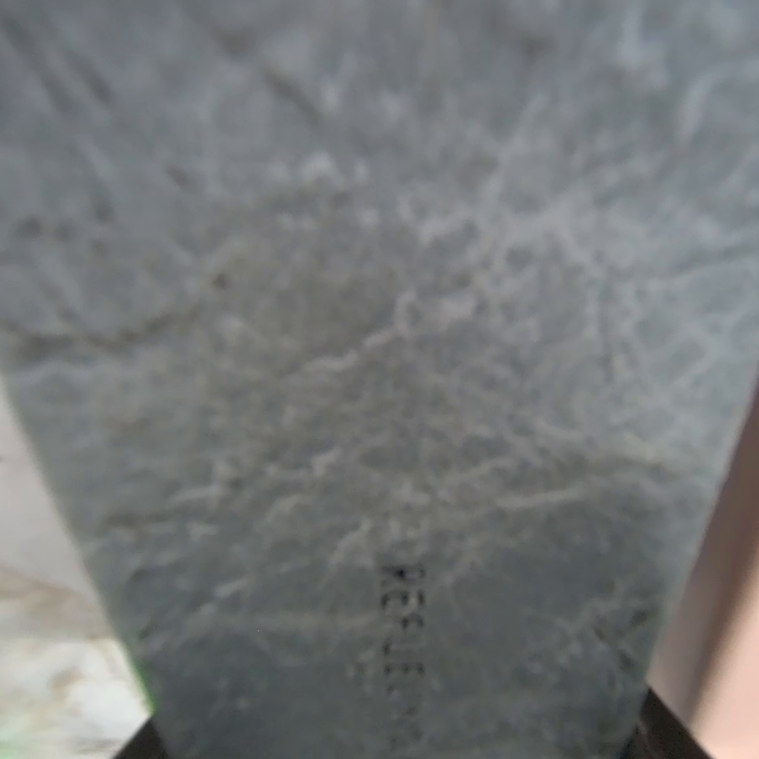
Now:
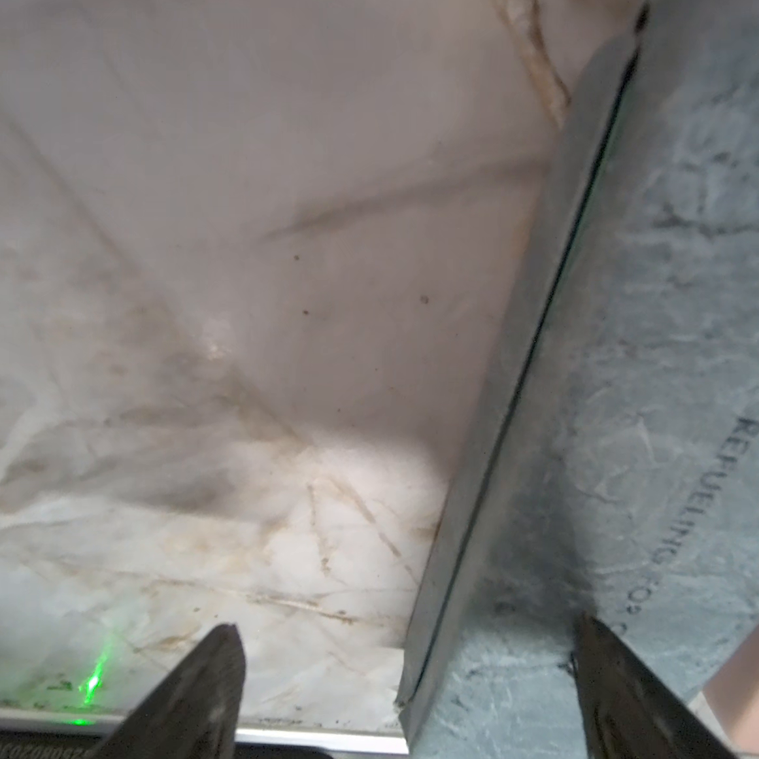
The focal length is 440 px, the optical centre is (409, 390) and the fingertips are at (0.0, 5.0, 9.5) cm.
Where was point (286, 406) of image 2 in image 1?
[20, 559]
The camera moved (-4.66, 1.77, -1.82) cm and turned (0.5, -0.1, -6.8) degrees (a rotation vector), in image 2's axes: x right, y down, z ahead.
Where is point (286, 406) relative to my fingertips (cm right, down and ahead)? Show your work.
In image 1: (20, 559)
Lens distortion: small
With the camera's turn undone = (20, 559) rotated by (-0.5, 0.1, 6.8) degrees = (3, 516)
Shift in x = 3 - 286 = -283 px
Pixels from centre = 3 - 409 = -406 px
Depth = (focal length * move right - pixels from centre * move ahead) / shift = (440 * (-4.66) - (-406) * (-1.82)) / (-283) = (-2050.4 - 738.92) / (-283) = -2789.32 / (-283) = 9.9 cm
Right of the camera = (x - centre x) * depth / focal length = (286 - 409) * 9.9 / 440 = -2.8 cm
Down from the camera = (y - centre y) * depth / focal length = (406 - 390) * 9.9 / 440 = 0.4 cm
Offset = (right, down, depth) - fingertips = (-2.8, 0.4, 9.9) - (0.0, 5.0, 9.5) = (-2.8, -4.6, 0.4) cm
Is that point where the fingertips would close? no
